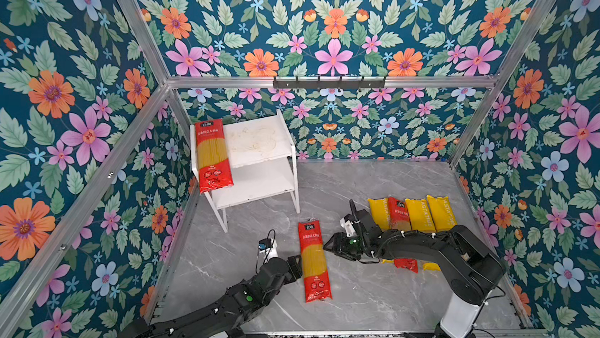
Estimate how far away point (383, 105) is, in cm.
104.7
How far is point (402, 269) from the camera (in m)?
0.895
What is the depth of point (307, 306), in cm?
83.2
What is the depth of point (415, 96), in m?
1.013
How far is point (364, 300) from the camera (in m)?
0.847
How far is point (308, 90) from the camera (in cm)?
99.7
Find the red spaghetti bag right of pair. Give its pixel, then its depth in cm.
(214, 167), 72.1 cm
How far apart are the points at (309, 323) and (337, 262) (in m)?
0.216
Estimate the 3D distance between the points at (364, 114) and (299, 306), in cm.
76.5
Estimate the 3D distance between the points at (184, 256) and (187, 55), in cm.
69.8
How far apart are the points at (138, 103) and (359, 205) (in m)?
0.858
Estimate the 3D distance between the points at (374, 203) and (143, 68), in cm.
94.3
